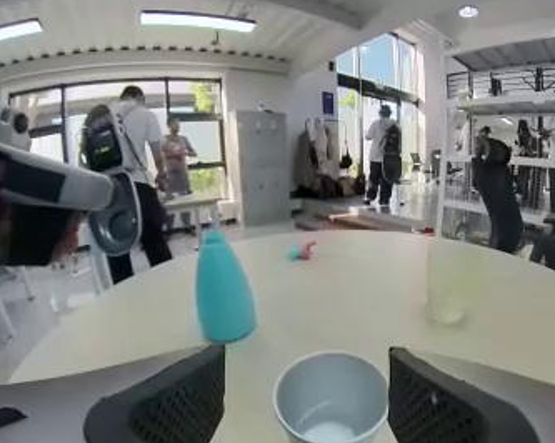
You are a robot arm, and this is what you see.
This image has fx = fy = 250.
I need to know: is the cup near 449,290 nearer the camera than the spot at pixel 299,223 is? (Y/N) Y.
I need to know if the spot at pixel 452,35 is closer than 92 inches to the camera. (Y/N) N.
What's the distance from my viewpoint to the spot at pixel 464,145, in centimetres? 162.9
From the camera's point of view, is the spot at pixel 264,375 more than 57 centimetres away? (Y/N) N.
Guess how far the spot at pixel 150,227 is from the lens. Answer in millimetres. 1492
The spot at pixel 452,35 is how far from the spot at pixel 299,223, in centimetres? 738.3
